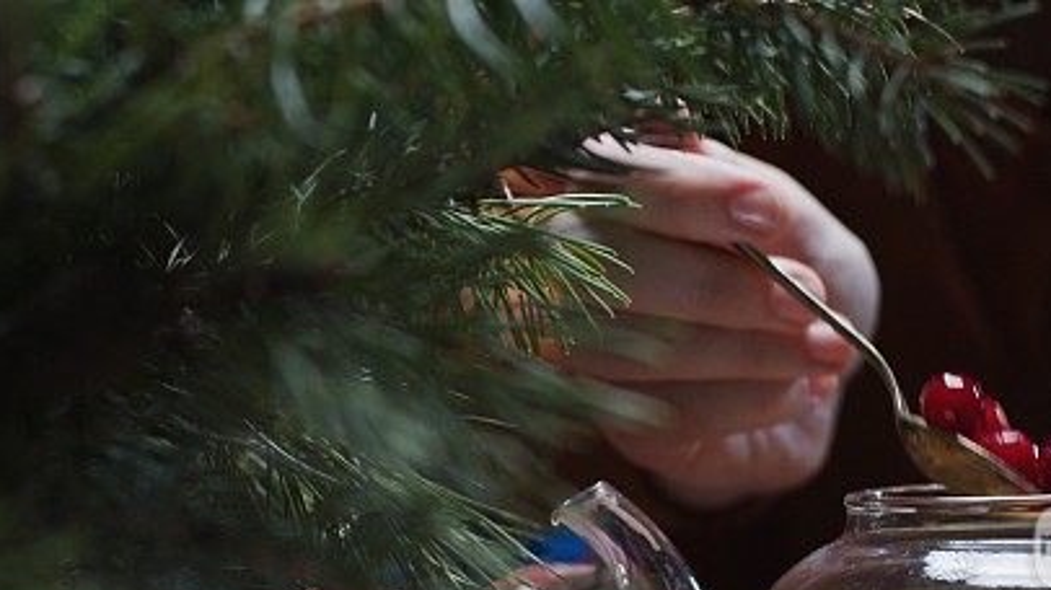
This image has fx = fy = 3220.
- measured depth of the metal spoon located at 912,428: 77.8 centimetres
